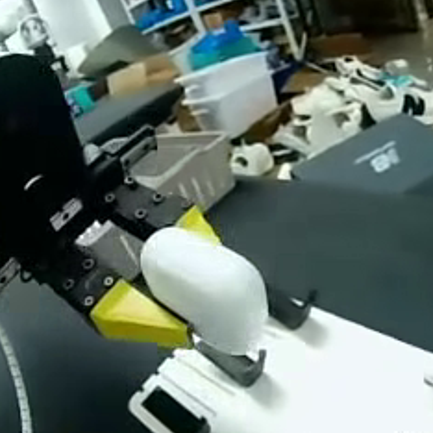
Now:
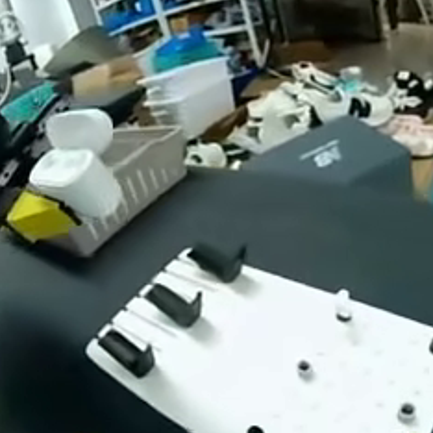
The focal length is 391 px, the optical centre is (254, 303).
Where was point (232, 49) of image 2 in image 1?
[269, 43]
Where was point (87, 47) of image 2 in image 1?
[121, 46]
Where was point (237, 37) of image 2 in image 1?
[273, 31]
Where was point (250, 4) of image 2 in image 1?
out of view
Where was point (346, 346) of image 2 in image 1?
out of view
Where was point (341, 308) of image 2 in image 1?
[430, 369]
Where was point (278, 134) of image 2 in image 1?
[328, 134]
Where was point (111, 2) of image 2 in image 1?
[142, 1]
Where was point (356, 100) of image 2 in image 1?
[409, 97]
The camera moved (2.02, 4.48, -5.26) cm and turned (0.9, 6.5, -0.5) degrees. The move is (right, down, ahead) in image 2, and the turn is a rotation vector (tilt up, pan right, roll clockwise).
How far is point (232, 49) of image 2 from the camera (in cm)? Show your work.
In image 1: (269, 43)
Lens distortion: too large to triangulate
Estimated depth ≈ 315.0 cm
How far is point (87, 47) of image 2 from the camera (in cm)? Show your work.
In image 1: (121, 46)
Lens distortion: too large to triangulate
Estimated depth ≈ 313.1 cm
